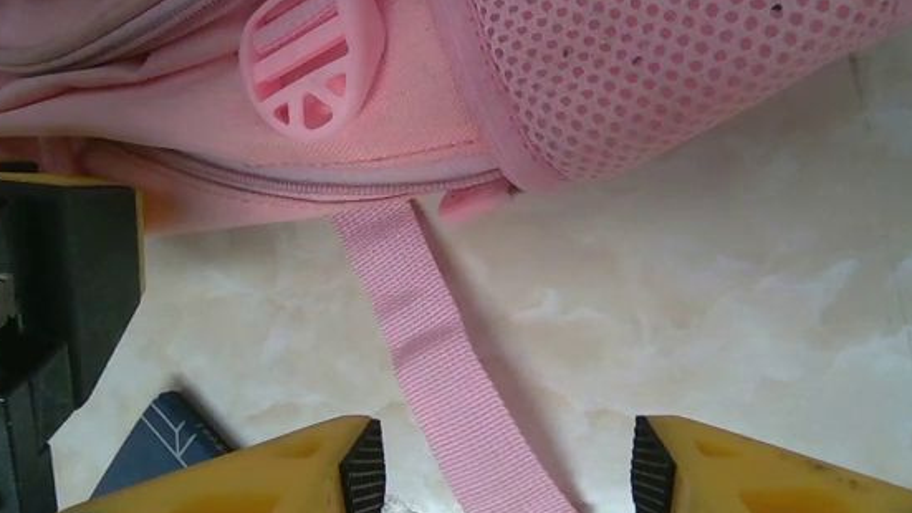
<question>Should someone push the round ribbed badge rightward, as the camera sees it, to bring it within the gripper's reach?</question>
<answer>Yes.</answer>
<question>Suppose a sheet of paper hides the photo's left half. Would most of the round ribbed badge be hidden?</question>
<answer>Yes.</answer>
